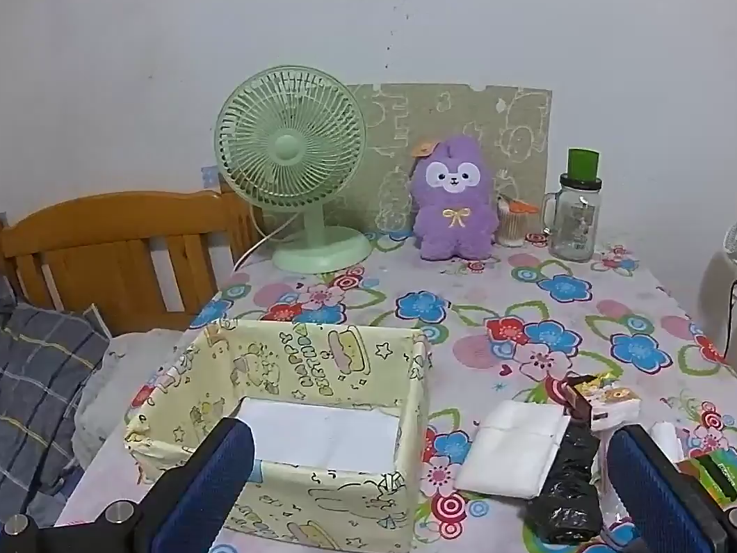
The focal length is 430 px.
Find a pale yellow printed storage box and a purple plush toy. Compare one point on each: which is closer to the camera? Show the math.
Pale yellow printed storage box: pixel (367, 367), depth ≈ 35.6 cm
Purple plush toy: pixel (452, 182), depth ≈ 68.6 cm
Compare the depths: 35.6 < 68.6
Closer to the camera: pale yellow printed storage box
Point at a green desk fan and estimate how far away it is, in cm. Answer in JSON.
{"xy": [290, 132], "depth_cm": 51.6}
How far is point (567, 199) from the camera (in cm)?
66.6
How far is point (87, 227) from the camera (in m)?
0.756
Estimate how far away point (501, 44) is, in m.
0.658
